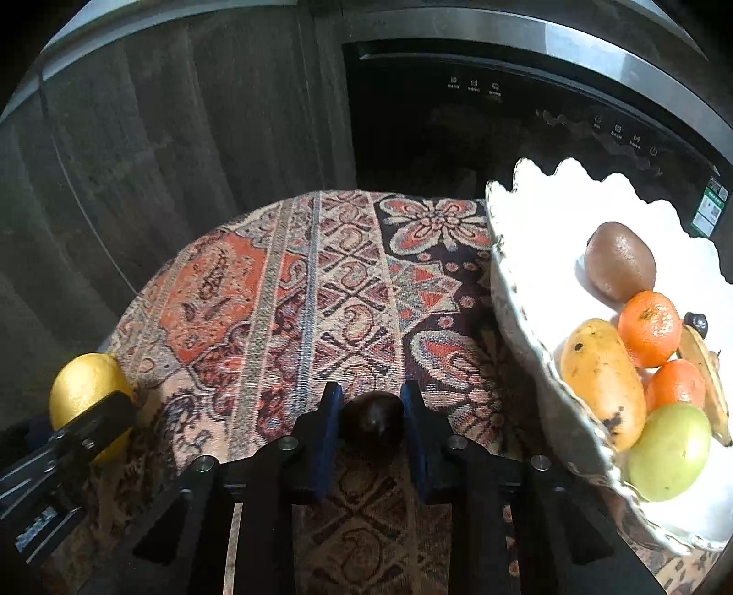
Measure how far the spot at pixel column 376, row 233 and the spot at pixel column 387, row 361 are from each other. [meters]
roughly 0.113 m

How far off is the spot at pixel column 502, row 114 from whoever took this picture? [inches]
roughly 10.2 in

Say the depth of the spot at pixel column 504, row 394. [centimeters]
roughly 13.1 cm

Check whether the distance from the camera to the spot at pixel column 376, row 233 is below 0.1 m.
nope

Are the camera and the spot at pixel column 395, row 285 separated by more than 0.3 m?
nope

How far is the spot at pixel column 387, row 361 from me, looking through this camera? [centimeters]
roughly 14.8 cm

